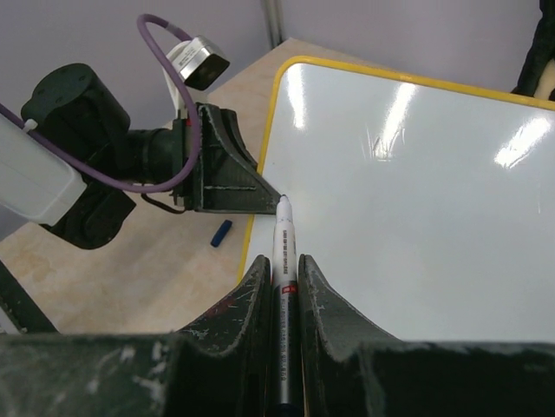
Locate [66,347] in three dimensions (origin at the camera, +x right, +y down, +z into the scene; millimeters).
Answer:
(-19, 12, 34)

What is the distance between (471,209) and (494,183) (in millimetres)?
25

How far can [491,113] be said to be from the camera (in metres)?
0.26

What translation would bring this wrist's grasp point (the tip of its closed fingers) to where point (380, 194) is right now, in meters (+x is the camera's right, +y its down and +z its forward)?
(0.081, -0.033, 0.158)

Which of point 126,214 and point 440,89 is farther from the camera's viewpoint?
point 126,214

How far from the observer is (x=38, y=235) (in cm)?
57.7

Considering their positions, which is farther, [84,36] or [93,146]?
[84,36]

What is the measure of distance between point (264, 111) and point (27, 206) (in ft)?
1.50

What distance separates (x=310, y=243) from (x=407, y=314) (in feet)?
0.34

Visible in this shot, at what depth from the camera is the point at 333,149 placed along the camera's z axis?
0.32 metres

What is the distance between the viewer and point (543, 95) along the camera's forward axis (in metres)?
0.37

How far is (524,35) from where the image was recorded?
0.55 metres

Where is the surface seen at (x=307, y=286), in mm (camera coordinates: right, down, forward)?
(8, 22, 104)

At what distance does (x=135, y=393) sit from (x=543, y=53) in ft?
1.54

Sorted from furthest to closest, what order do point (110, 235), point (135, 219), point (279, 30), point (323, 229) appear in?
point (279, 30) → point (135, 219) → point (110, 235) → point (323, 229)

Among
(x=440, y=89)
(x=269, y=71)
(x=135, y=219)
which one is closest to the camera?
(x=440, y=89)

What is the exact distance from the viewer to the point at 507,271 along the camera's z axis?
26.9cm

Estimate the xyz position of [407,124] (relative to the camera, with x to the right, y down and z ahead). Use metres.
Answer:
(0.101, -0.065, 0.286)

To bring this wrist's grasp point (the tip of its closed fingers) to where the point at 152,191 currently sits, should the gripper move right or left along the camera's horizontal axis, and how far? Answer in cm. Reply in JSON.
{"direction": "left", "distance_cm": 11.4}

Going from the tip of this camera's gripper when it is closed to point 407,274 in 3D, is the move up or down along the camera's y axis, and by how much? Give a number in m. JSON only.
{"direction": "down", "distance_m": 0.034}

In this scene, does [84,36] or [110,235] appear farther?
[84,36]

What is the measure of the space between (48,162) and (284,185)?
19.7 centimetres

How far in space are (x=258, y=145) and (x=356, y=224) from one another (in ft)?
1.15

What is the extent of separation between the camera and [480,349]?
0.106 ft

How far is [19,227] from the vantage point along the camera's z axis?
64.3 centimetres

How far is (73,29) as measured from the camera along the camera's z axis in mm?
579

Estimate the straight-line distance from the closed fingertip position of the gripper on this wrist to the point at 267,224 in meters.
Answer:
0.22
